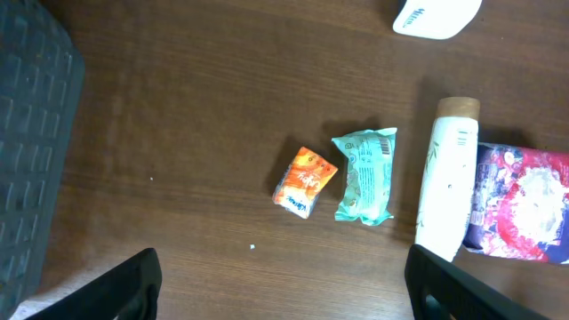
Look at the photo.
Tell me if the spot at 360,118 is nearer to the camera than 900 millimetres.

yep

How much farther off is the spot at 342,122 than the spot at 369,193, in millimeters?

55

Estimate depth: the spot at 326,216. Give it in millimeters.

374

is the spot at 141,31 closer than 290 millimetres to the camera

nope

